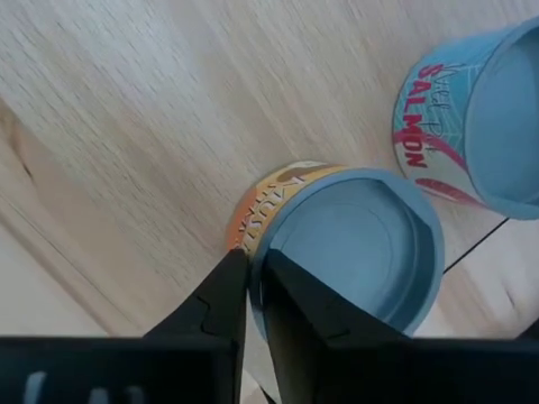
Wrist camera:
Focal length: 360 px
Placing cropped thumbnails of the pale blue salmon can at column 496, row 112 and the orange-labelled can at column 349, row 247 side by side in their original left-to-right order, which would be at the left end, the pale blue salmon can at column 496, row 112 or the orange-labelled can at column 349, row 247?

the orange-labelled can

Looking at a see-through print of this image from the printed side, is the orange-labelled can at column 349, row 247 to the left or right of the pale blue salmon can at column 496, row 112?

left

